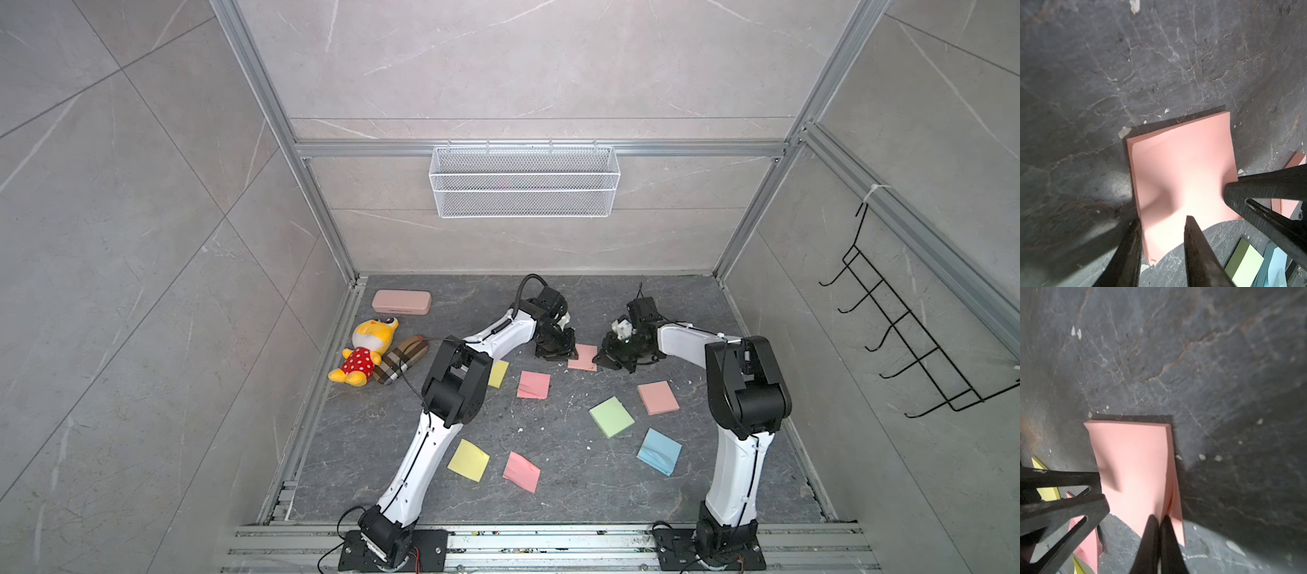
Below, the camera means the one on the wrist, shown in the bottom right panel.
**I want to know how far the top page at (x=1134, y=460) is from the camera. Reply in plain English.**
Depth: 104mm.

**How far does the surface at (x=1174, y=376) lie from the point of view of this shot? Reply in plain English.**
Estimated at 73mm.

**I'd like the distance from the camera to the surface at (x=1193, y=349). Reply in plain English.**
Maybe 64mm.

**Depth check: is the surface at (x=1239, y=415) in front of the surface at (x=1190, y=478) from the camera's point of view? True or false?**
true

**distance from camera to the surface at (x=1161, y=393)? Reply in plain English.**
80mm, roughly.

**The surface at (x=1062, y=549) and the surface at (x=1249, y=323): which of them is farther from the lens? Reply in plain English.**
Probably the surface at (x=1062, y=549).

